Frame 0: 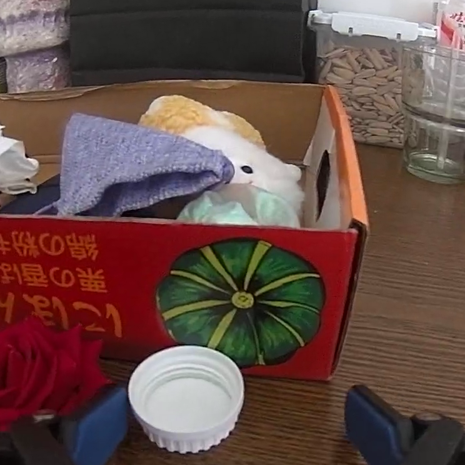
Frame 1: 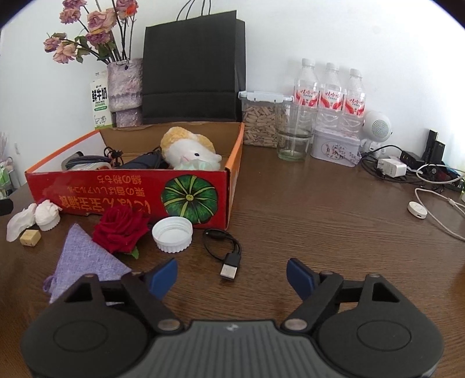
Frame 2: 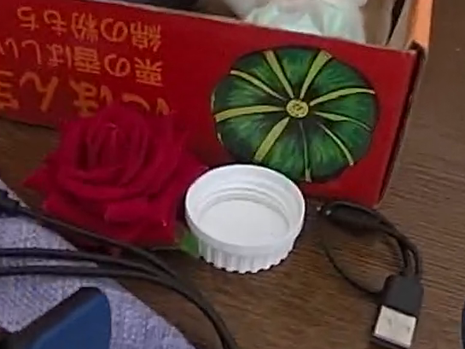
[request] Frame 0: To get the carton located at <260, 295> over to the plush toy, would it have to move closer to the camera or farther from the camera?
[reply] farther
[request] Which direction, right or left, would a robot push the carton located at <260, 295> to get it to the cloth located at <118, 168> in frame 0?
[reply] left
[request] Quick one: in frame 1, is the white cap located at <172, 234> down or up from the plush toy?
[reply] down
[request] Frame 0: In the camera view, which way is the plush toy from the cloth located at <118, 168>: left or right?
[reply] right
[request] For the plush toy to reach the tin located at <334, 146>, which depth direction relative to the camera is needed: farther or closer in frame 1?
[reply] farther
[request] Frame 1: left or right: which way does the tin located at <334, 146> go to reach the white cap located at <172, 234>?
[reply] left
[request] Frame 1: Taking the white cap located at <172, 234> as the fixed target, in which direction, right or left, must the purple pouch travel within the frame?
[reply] right
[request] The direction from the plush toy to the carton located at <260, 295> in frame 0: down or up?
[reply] down
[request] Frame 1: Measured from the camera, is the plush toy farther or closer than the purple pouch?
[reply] farther
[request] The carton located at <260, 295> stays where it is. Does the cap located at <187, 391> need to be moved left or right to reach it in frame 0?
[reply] right
